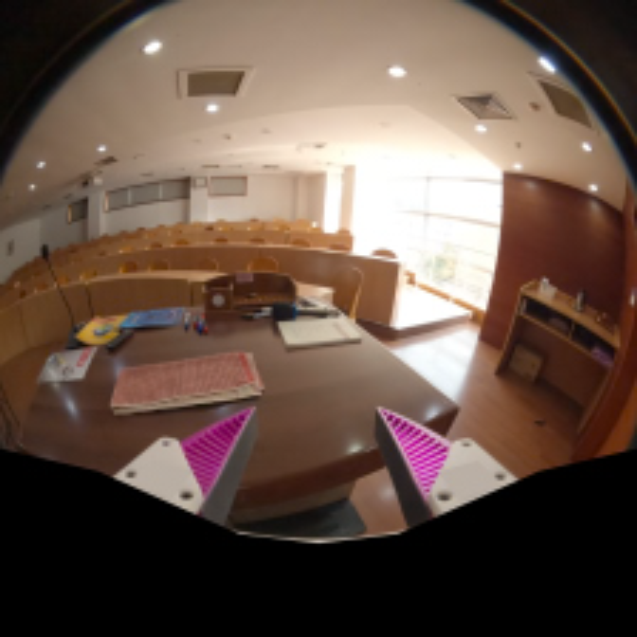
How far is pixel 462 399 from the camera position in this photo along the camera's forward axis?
188.4 cm

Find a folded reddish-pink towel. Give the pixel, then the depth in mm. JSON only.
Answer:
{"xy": [189, 379], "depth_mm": 538}

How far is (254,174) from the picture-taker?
636.3 centimetres

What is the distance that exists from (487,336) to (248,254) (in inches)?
138.89

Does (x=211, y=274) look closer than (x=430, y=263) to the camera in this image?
Yes

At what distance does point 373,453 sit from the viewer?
0.42 m

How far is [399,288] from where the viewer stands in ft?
9.54

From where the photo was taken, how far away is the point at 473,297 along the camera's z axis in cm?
391.9

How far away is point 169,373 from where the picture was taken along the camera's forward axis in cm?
54.5

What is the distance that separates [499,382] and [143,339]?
2955mm

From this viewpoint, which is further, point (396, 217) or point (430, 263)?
point (396, 217)

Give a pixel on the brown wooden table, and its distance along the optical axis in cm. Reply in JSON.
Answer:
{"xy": [300, 413], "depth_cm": 49.7}

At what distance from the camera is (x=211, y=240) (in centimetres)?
420.7

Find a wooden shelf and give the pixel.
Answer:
[561, 342]

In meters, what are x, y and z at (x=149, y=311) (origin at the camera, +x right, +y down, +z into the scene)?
(-0.752, -0.027, 0.917)

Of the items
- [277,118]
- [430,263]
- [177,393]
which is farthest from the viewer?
[430,263]

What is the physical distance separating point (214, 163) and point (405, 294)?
16.163 feet

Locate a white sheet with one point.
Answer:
[66, 365]

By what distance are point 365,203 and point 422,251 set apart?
1894 millimetres

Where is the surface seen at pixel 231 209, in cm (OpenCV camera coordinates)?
(-253.4, -316.0, 645.9)

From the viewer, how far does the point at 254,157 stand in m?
4.26
